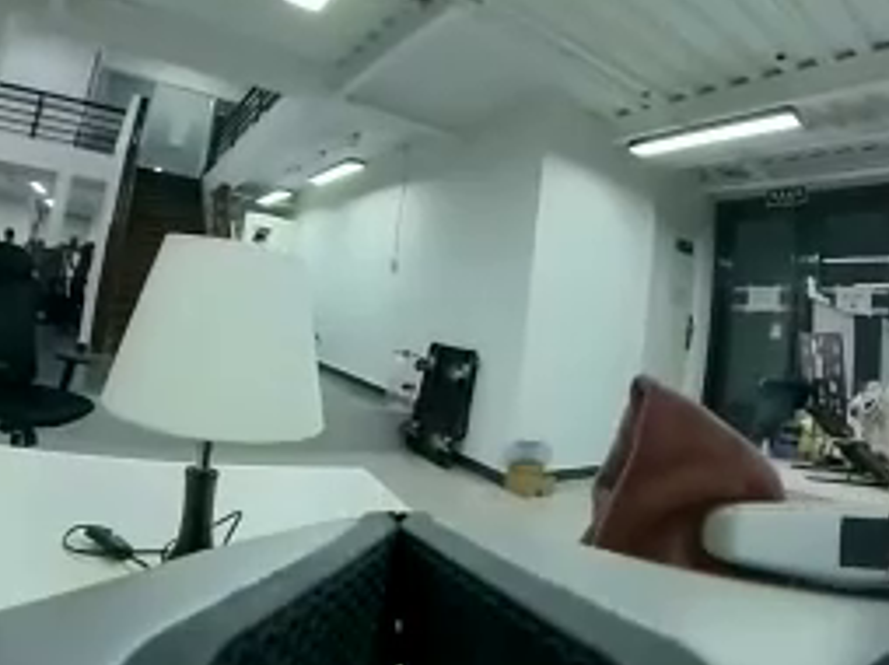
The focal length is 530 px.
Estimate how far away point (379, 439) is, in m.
4.051
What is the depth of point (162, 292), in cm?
45.5
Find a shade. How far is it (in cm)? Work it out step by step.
Location: (218, 355)
Edge pixels: (207, 438), (240, 241)
Size in pixels = sqrt((240 - 207)^2 + (438 - 241)^2) = 200 px
Physical size ≈ 17.5 cm
Distance = focal length * physical size / size in pixels = 530 * 17.5 / 200 = 46.4 cm
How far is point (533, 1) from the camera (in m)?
2.712
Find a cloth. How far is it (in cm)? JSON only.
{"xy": [677, 467], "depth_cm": 20.2}
